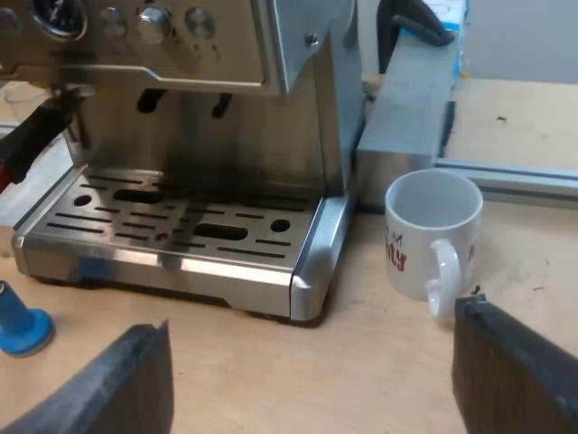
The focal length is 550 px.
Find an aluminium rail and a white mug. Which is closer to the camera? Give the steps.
Aluminium rail: at (515, 176), depth ≈ 58.4 cm
White mug: at (432, 237), depth ≈ 45.1 cm
Compare the depths: 45.1 < 58.4
Closer: white mug
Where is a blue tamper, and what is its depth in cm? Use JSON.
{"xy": [20, 327], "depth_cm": 50.7}
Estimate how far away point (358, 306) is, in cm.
51.7
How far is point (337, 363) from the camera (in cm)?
47.2
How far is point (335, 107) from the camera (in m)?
0.496
